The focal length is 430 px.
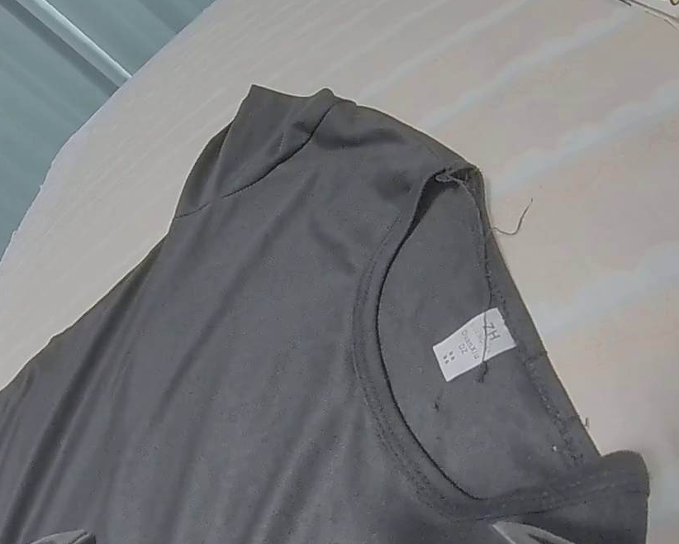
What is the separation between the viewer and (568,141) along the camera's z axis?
204 millimetres

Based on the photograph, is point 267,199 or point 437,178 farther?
point 267,199

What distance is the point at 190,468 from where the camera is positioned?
0.692 feet

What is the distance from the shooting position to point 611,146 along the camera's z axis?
0.620 ft

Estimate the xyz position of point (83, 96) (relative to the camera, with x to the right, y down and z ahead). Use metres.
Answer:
(-0.957, -0.703, 1.426)

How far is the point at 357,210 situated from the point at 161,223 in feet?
0.804

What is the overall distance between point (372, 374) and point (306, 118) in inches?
8.13

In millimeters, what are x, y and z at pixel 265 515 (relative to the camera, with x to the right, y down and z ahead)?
(-31, 109, 172)

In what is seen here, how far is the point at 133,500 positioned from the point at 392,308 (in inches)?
7.56

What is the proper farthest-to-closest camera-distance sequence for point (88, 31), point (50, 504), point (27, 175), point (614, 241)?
point (27, 175) > point (88, 31) > point (50, 504) > point (614, 241)

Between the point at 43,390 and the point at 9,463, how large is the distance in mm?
86

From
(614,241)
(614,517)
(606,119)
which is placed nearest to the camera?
(614,517)

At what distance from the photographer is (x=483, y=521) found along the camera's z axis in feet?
0.425

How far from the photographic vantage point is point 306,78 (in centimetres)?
40.5

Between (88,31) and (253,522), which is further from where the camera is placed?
(88,31)

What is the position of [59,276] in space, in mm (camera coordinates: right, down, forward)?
(-397, -1, 532)

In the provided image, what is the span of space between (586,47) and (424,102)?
107mm

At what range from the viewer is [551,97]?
22.5 cm

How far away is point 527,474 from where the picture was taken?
0.444ft

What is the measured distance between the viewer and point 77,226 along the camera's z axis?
0.604 m

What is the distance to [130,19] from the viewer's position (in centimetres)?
127.1

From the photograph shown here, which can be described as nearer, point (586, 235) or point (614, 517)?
point (614, 517)

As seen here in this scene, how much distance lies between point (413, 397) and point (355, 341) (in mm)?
40
